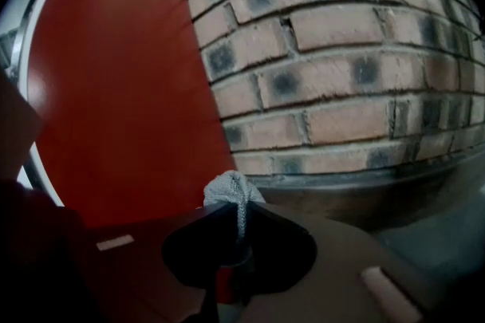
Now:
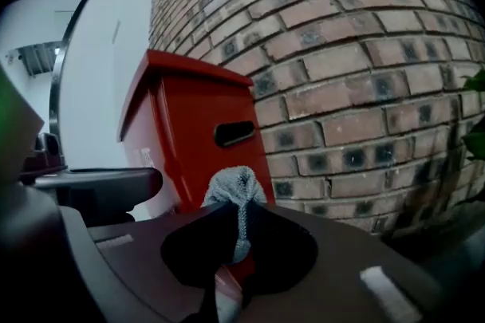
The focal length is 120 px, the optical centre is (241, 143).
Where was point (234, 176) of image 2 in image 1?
moved
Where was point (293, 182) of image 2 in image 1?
[231, 38]
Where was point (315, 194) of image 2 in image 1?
[269, 49]
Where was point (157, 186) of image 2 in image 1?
moved
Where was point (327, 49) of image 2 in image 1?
out of view
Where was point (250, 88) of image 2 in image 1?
out of view
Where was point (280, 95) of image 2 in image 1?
out of view
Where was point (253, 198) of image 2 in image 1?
on the gripper
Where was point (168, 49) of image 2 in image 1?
out of view
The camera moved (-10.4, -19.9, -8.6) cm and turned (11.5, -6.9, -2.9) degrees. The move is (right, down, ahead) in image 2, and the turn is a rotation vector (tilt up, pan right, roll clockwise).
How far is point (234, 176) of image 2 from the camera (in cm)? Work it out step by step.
Match in image 1: it moved, so can't triangulate
Depth by eye: about 11.1 cm
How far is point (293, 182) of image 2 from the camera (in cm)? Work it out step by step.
Match in image 1: (231, 38)
Lens distortion: too large to triangulate
Depth by eye: about 24.5 cm
